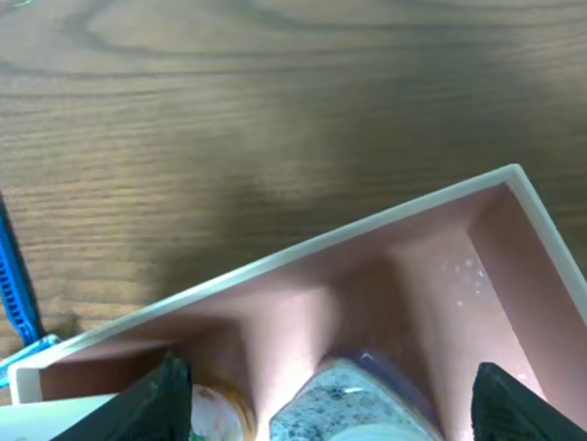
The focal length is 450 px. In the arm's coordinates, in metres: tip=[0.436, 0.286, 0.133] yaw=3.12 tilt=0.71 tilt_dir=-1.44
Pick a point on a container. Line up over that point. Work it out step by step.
Container: at (440, 284)
Spot straight below the gripper: (345, 388)
Gap right in the picture: about 0.039 m
Gap up in the picture: about 0.045 m
Picture right, in the arm's axes = (cos(yaw), sin(yaw)) = (cos(3.12), sin(3.12)) = (-1.000, 0.022)
Picture up, in the arm's axes = (-sin(yaw), cos(yaw)) = (-0.022, -1.000)
Move = gap right * picture right + gap up * picture up = 0.039 * (-1.000, 0.022) + 0.045 * (-0.022, -1.000) = (-0.040, -0.044) m
New position = tip + move = (0.436, 0.286) + (-0.040, -0.044) = (0.396, 0.242) m
Distance to move = sqrt((-0.040)^2 + (-0.044)^2) = 0.059 m
Lined up before the move (within 0.02 m)? 0.059 >= 0.02, so no
